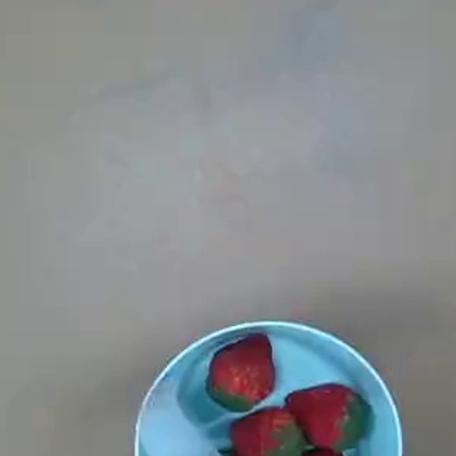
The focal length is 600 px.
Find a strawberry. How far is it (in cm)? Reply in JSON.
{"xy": [241, 368], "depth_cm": 27.6}
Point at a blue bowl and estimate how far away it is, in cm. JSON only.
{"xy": [311, 356], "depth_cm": 29.7}
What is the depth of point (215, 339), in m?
0.262
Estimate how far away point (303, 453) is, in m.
0.286
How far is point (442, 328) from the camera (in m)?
0.314
